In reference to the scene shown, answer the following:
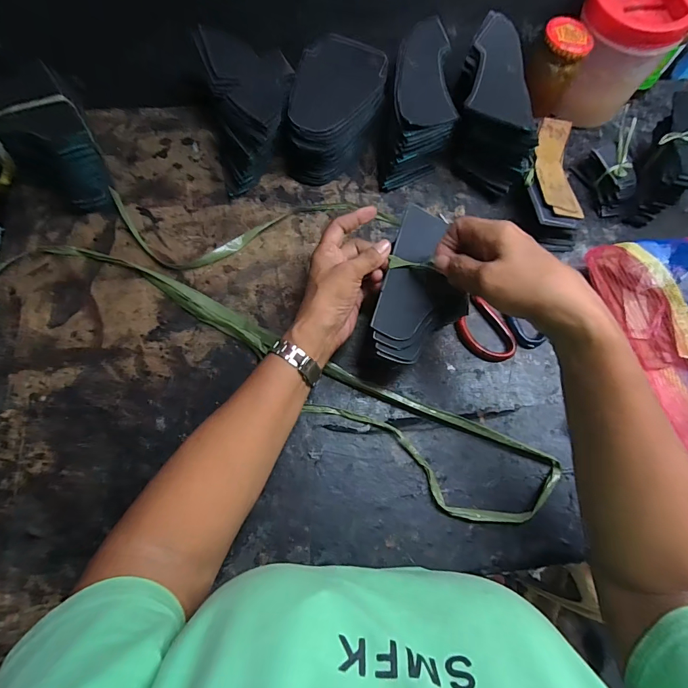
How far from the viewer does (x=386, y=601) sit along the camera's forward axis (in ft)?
0.729

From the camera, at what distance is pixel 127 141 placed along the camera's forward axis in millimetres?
502

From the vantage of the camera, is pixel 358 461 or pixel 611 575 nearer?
pixel 611 575

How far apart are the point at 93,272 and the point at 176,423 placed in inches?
8.21

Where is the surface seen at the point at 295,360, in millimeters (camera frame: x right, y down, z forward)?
(-42, 14, 326)

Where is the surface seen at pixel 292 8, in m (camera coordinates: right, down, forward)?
(-0.064, -0.419, 0.473)

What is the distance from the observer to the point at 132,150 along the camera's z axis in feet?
1.637

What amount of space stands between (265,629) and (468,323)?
1.149 ft

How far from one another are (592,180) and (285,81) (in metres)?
0.411

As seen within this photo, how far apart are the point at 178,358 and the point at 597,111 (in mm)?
631

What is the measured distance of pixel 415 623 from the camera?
8.22 inches

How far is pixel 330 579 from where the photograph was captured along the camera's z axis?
0.233 metres

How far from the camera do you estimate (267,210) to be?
47.7 centimetres

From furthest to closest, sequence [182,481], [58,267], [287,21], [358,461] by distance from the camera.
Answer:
1. [287,21]
2. [58,267]
3. [358,461]
4. [182,481]

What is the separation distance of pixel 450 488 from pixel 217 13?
635 mm

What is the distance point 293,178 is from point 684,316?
476 millimetres

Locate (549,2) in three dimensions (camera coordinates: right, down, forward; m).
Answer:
(0.277, -0.462, 0.512)

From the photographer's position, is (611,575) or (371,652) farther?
(611,575)

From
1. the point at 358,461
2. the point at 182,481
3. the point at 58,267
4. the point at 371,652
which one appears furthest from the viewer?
the point at 58,267

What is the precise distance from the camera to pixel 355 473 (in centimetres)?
37.6

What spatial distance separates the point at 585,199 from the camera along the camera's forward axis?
0.507 meters

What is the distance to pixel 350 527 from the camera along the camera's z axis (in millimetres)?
355

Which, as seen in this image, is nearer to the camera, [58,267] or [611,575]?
[611,575]
